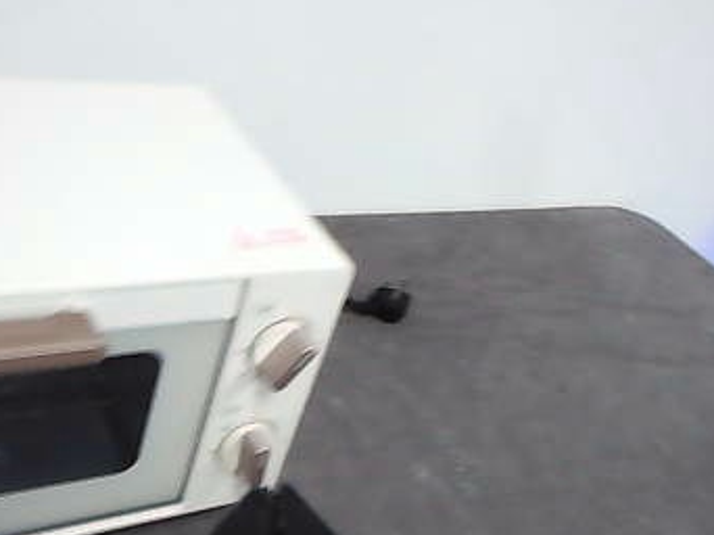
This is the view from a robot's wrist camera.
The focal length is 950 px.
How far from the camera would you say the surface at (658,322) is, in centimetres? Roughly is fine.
Its depth is about 99 centimetres.
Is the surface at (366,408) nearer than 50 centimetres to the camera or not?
No
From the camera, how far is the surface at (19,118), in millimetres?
About 523 millimetres.
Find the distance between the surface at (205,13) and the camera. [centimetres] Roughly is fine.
Close to 78 centimetres.
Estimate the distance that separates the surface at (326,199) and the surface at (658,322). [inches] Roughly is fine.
Close to 14 inches.
